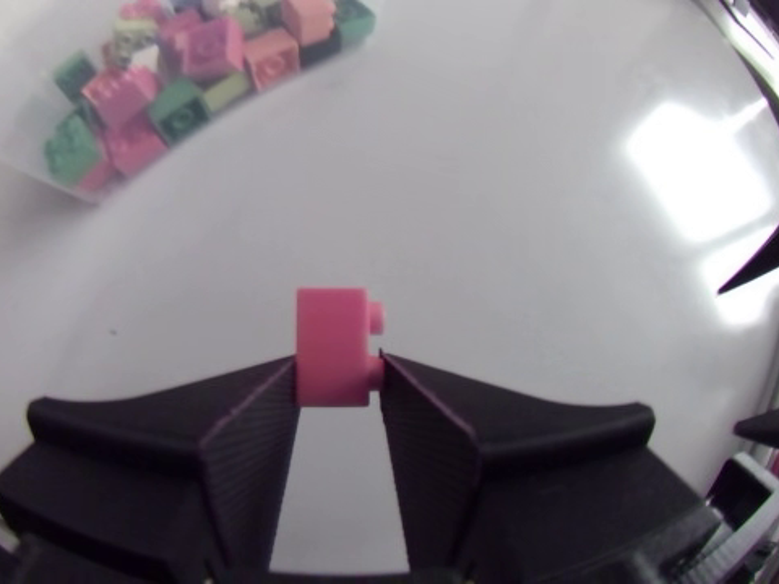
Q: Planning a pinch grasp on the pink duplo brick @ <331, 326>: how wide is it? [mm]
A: Roughly 19 mm.
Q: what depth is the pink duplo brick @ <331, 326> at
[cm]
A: About 9.4 cm from the camera.
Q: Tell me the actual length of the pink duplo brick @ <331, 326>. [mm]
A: About 32 mm.
